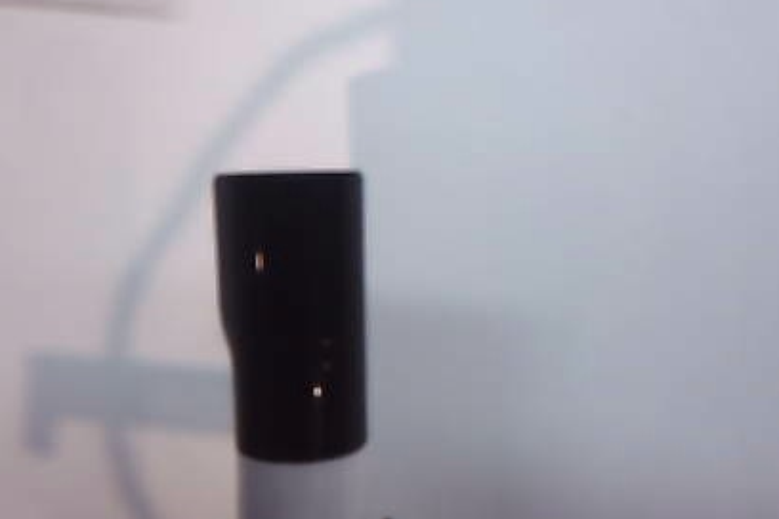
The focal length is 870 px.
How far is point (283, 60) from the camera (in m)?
0.16
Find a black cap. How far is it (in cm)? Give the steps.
Location: (289, 228)
Edges: (287, 172), (292, 460)
Span in pixels = √((292 - 287)² + (460 - 172)²) = 288 px
Real span ≈ 2.8 cm
Distance from the camera = focal length · real span / span in pixels = 870 · 2.8 / 288 = 8.5 cm
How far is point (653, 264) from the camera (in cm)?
14.6
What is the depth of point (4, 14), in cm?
16.6
